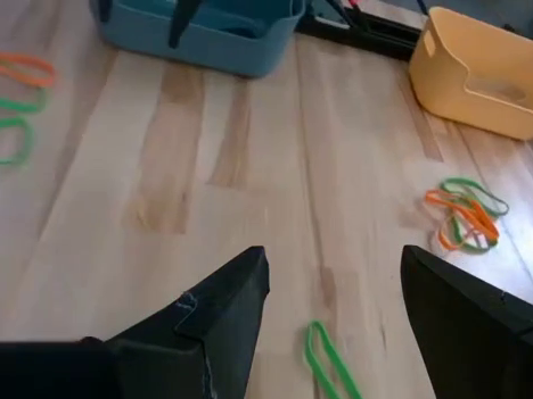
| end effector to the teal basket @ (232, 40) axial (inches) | 11.3 |
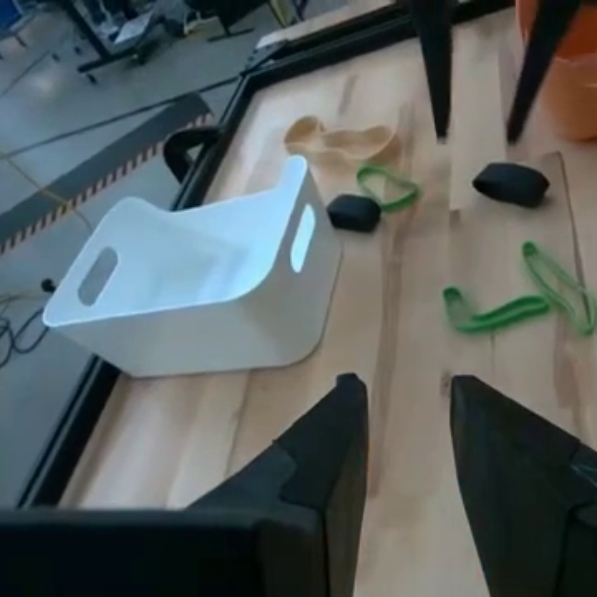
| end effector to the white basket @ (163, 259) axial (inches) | 14.4 |
